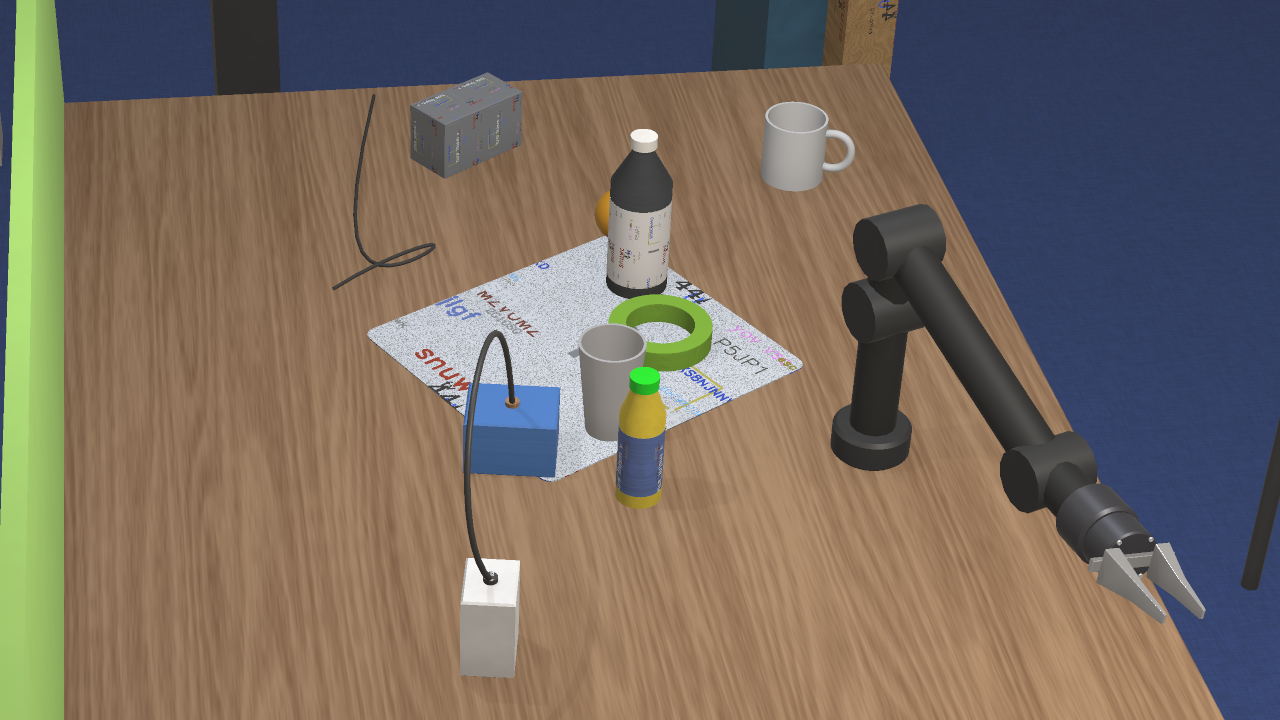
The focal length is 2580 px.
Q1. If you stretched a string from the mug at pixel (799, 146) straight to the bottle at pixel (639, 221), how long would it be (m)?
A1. About 0.32 metres

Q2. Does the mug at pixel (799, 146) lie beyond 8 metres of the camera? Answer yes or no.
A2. No

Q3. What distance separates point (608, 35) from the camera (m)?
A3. About 5.40 metres

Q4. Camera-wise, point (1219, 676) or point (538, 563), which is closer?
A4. Point (538, 563)

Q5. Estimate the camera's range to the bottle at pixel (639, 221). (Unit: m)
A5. About 2.86 metres

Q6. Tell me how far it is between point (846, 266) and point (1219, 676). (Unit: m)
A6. About 1.21 metres

